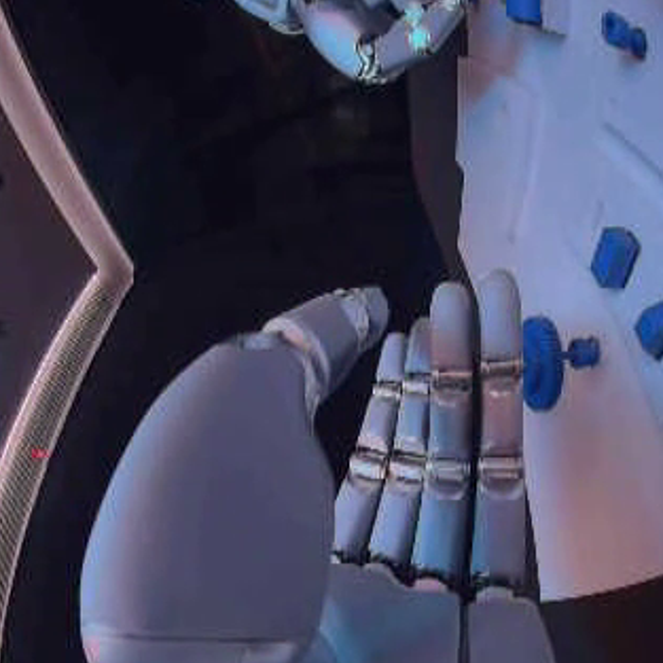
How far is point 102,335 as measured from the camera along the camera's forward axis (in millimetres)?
1107

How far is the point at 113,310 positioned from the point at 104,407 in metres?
0.50

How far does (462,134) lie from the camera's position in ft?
1.01

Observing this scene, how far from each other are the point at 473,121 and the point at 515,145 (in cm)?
9.1

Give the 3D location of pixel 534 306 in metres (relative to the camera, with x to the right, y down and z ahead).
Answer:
(0.170, -0.023, 0.210)

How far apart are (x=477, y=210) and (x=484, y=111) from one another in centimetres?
9.7

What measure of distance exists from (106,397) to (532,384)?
123.4 cm

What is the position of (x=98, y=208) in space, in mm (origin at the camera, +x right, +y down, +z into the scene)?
(-1210, -583, 1193)

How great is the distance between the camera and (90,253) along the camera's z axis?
1.13 meters

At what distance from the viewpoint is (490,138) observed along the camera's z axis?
24.0 centimetres

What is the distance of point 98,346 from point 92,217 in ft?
1.88

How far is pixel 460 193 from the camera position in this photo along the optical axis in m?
0.36

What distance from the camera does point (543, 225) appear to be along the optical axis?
181 millimetres

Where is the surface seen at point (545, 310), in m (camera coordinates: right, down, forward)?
(0.167, -0.020, 0.193)

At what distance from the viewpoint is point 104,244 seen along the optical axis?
1194 mm

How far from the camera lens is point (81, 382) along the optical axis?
100.1 centimetres

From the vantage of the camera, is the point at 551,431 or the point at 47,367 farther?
the point at 47,367

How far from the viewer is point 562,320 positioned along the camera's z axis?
17.0 cm

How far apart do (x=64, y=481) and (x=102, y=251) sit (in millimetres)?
921
